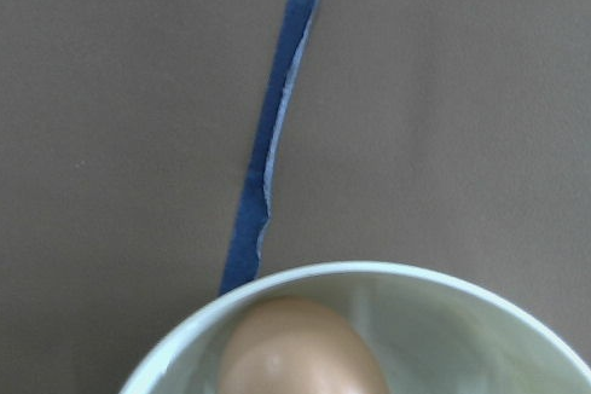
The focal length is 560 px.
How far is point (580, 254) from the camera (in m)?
0.162
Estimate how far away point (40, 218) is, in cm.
17.3
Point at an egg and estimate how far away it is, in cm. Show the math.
Location: (297, 371)
Opposite edges: (220, 364), (378, 364)
Apparent size = 378 - 220 = 158 px
Actual size ≈ 4.0 cm
Distance = focal length · actual size / apparent size = 560 · 4.0 / 158 = 14.2 cm
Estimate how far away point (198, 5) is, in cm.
17.1
